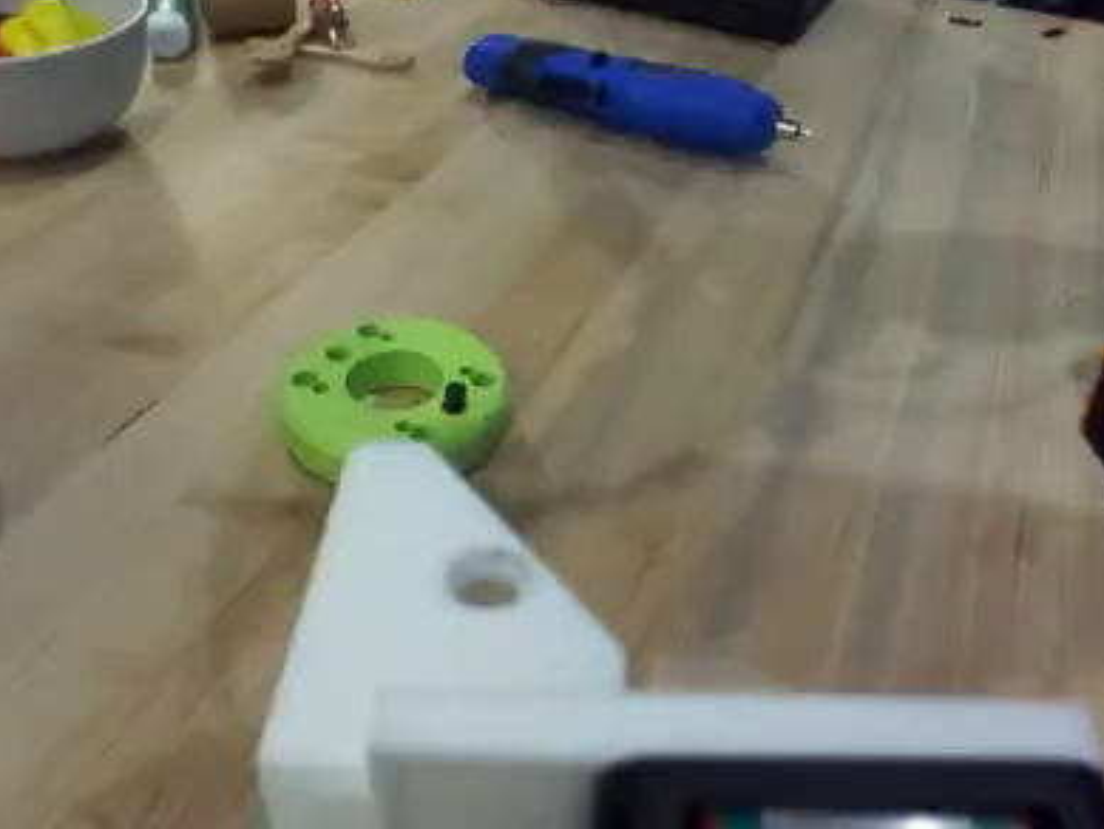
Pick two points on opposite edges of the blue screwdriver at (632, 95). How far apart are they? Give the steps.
Physical size ≈ 4.4 cm
Edges: (623, 132), (641, 61)
Size in pixels = √((641 - 623)² + (132 - 61)²) = 73 px
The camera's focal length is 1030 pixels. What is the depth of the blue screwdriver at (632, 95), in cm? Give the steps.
Distance = focal length × physical size / size in pixels = 1030 × 4.4 / 73 = 62.1 cm
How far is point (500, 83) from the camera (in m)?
0.66
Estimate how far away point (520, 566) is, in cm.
13.8
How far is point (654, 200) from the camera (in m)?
0.58
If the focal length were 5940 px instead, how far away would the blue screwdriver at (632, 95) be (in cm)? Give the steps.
Distance = focal length × physical size / size in pixels = 5940 × 4.4 / 73 = 358.0 cm
